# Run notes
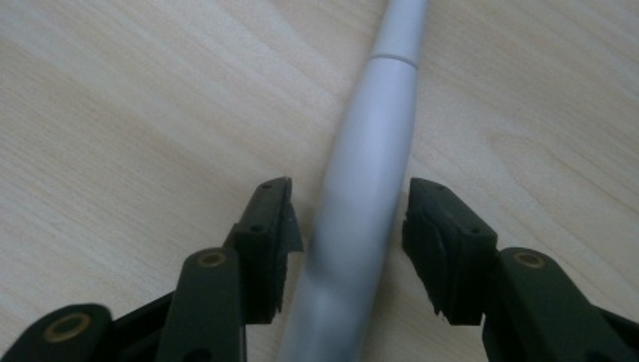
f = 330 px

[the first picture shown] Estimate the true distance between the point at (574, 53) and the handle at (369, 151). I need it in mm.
94
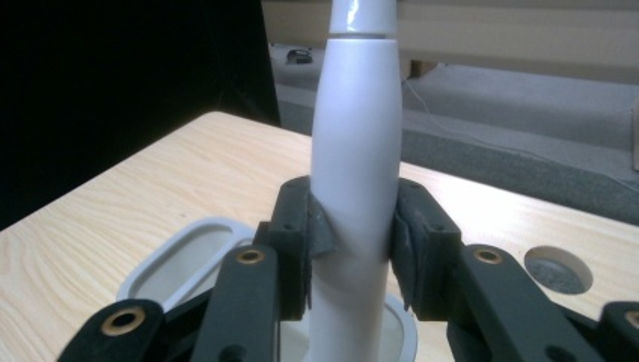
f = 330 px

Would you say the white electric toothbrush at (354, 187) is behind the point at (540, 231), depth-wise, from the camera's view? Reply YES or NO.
NO.
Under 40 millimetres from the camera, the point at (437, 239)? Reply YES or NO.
NO.
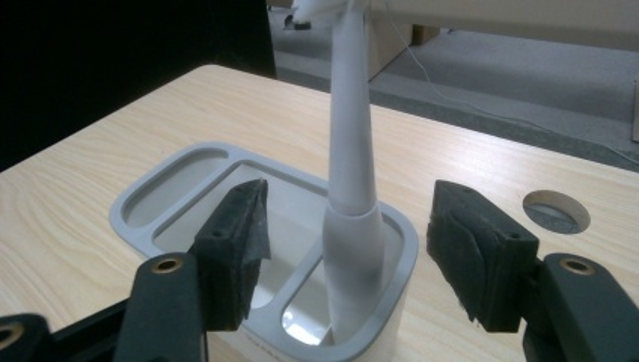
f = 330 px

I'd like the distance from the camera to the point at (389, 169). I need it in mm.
337
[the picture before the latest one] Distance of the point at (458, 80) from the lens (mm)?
2049
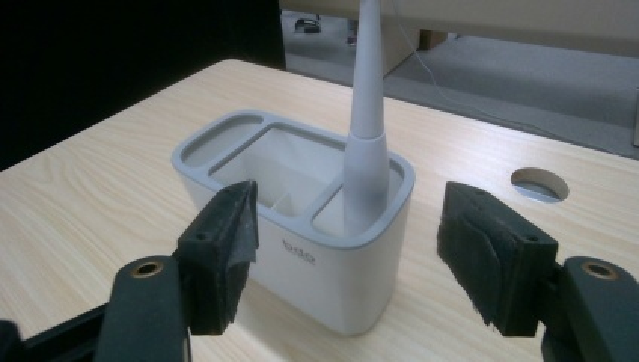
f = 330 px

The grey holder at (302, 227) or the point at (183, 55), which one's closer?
grey holder at (302, 227)
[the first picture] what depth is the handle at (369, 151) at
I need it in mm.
110
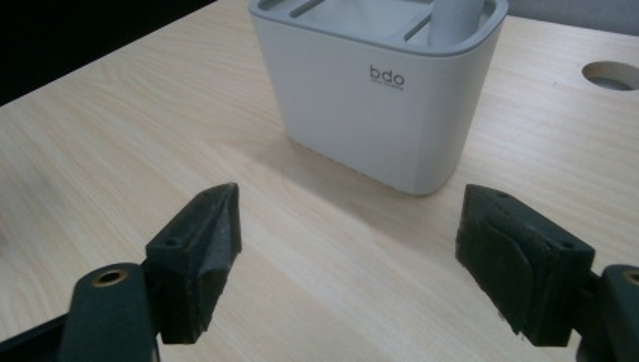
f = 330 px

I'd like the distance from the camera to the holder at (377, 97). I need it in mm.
185
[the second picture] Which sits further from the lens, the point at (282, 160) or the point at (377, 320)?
point at (282, 160)
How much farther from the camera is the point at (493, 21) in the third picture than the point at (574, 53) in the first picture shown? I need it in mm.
1169
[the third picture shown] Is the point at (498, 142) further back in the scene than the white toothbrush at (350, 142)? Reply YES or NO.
YES.
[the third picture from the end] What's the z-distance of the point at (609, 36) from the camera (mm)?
1170
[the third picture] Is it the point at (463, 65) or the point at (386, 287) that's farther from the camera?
point at (463, 65)
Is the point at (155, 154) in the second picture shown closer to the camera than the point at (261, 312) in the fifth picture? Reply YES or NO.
NO.
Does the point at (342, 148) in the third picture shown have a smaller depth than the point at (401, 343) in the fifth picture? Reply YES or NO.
YES.
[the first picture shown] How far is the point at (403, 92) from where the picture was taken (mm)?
114
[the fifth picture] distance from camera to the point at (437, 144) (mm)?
195
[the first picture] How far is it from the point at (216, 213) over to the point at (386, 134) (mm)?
69
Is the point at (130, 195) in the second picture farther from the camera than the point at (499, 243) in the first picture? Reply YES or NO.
YES.
